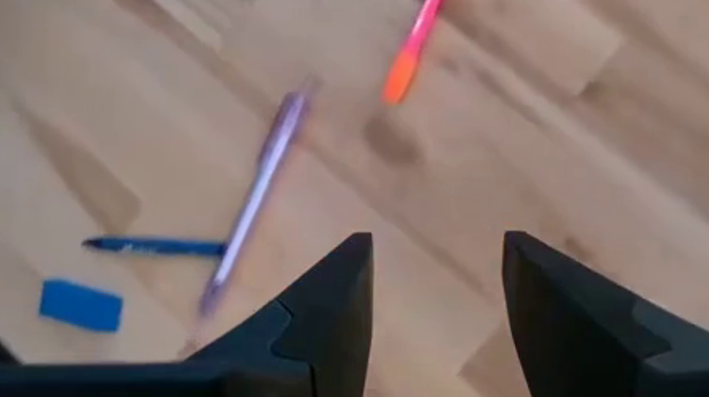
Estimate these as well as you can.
Tapping the blue eraser on its right edge sends it which way, toward the centre or away from the centre of the image?
[A] toward the centre
[B] away from the centre
-> B
If this photo were rotated 90 degrees counterclockwise, would the blue eraser end up nearer the bottom or top?
[A] top
[B] bottom
-> B
